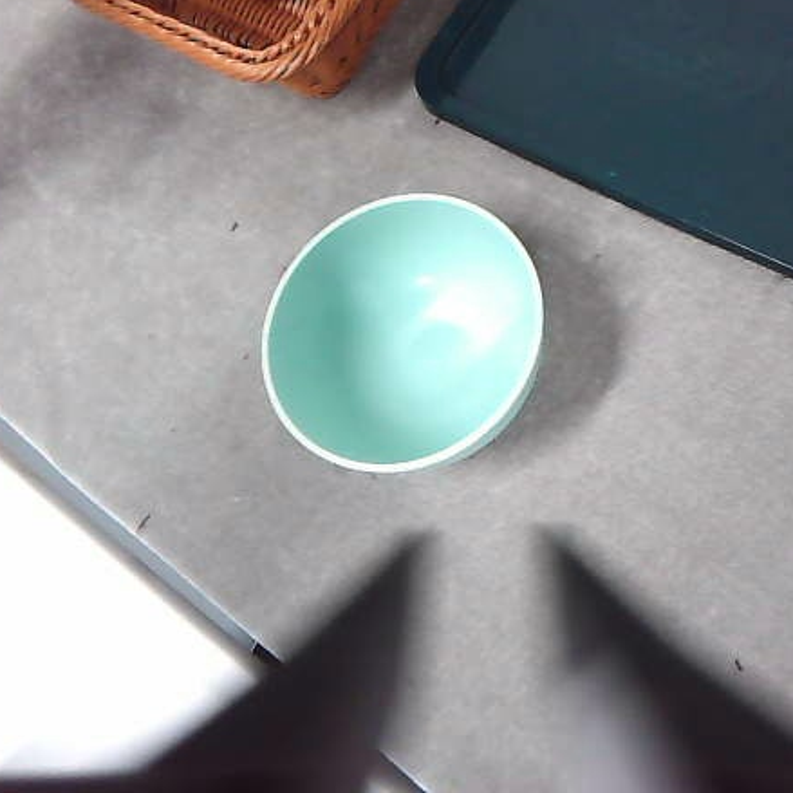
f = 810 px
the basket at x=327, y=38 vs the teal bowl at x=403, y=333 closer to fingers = The teal bowl.
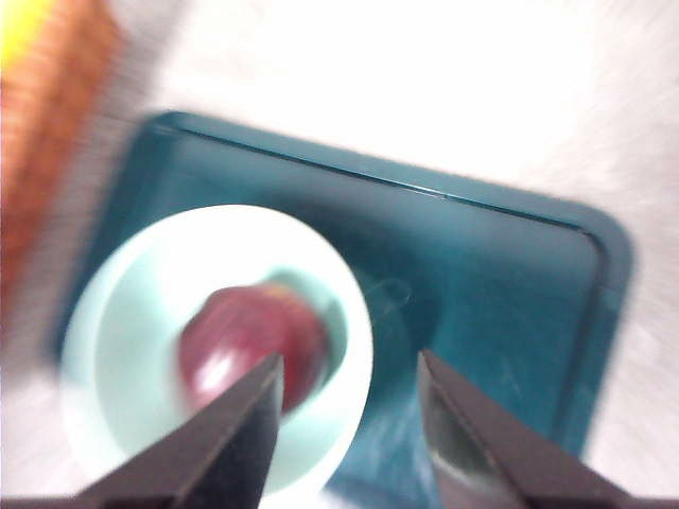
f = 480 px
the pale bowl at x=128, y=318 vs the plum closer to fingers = The plum.
